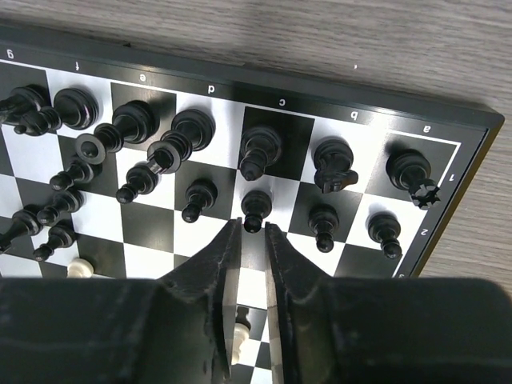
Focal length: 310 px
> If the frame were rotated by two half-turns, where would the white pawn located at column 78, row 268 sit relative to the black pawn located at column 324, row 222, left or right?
Left
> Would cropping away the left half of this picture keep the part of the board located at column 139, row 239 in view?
No
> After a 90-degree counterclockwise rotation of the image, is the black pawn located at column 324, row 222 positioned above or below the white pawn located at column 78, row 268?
Above
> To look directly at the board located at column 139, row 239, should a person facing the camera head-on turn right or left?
Right
